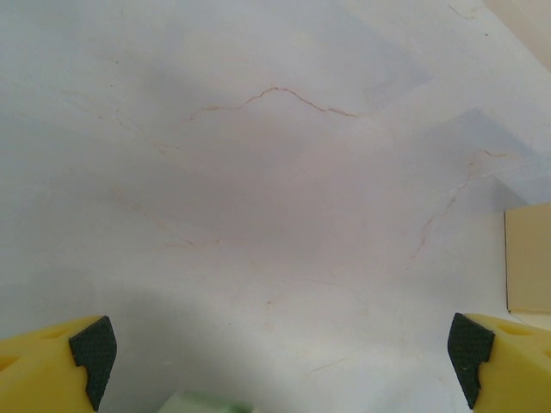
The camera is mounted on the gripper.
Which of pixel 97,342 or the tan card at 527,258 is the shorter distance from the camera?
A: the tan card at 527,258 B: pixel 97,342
B
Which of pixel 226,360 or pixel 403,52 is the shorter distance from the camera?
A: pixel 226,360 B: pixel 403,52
A
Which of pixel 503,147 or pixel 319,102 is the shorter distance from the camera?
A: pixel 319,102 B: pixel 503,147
A
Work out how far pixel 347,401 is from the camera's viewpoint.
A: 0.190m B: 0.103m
A
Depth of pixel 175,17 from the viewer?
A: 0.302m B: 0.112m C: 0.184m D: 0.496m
C
